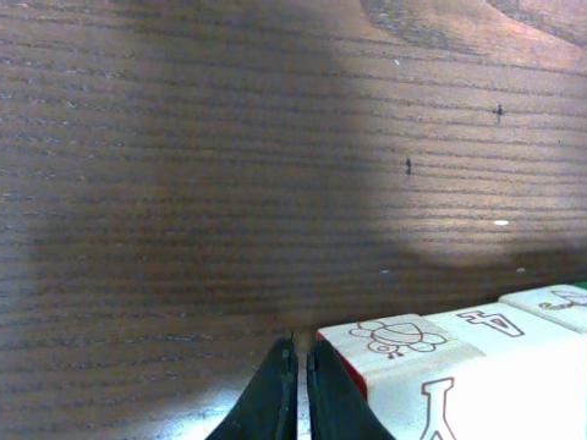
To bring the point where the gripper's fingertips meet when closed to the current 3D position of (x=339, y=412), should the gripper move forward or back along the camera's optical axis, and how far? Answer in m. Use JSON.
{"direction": "back", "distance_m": 0.035}

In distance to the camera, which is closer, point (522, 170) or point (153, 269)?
point (153, 269)

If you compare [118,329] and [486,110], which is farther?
[486,110]

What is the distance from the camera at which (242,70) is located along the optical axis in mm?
102

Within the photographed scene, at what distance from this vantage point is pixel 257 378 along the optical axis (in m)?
0.07

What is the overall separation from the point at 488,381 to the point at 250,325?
5.7cm

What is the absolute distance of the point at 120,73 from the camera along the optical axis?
94 millimetres

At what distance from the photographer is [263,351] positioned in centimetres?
10.5

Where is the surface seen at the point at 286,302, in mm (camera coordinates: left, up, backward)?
(2, -22, -106)

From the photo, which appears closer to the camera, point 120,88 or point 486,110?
point 120,88

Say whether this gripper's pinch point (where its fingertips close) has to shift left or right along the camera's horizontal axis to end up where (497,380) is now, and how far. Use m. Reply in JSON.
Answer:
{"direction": "right", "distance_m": 0.043}

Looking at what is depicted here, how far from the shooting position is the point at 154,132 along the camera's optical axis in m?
0.10

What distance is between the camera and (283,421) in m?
0.07

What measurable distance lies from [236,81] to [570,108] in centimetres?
11.5

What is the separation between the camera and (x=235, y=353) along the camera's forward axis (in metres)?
0.10

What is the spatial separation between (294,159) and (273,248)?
2.4 centimetres

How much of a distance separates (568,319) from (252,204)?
0.09 m

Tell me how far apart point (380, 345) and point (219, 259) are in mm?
44

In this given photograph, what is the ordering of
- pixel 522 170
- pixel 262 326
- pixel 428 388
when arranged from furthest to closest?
1. pixel 522 170
2. pixel 262 326
3. pixel 428 388

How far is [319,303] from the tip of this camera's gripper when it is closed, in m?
0.02

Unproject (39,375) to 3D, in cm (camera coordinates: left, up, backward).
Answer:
(5.7, -3.5, -9.0)

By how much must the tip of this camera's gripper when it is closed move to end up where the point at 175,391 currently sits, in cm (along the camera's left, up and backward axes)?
(3.1, -0.9, -0.4)

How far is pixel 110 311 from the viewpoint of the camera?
0.309 feet

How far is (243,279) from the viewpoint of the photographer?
0.10 meters

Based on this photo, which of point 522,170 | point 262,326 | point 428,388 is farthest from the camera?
point 522,170

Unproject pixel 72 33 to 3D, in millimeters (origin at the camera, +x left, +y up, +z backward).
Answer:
(50, 42, -91)

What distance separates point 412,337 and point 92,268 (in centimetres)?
7.7
